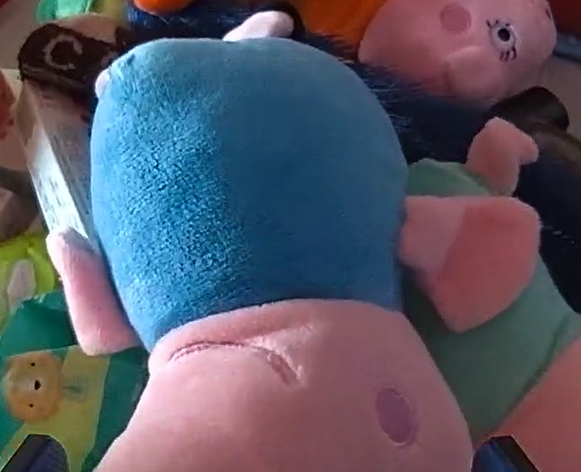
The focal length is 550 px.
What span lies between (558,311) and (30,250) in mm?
211

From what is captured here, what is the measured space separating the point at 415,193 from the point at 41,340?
133mm

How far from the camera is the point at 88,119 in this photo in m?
0.231

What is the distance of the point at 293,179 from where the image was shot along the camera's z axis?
0.127 meters

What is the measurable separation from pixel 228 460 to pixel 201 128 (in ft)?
0.243

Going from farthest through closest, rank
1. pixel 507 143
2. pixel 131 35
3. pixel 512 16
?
1. pixel 512 16
2. pixel 131 35
3. pixel 507 143

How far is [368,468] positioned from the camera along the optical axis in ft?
0.325

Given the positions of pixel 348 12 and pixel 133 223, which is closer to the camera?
pixel 133 223

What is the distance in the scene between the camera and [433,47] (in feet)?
0.915

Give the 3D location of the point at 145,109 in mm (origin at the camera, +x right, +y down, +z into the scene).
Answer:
(-35, -32, 131)

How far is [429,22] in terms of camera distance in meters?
0.281

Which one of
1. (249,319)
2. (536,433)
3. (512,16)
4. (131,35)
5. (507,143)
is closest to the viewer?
(249,319)

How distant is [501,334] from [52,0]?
341mm

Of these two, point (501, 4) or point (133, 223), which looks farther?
point (501, 4)

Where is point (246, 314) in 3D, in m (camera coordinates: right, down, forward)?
(-0.009, 0.017, 0.116)

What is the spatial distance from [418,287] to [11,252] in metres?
0.175

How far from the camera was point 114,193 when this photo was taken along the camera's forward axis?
0.134 metres

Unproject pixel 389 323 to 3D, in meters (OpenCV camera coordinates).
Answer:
(0.023, 0.020, 0.123)

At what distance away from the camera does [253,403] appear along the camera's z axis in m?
0.098

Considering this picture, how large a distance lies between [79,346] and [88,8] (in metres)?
0.221

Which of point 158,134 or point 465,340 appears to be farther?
point 465,340

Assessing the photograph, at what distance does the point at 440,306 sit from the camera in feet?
0.508

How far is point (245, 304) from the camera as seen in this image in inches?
4.65
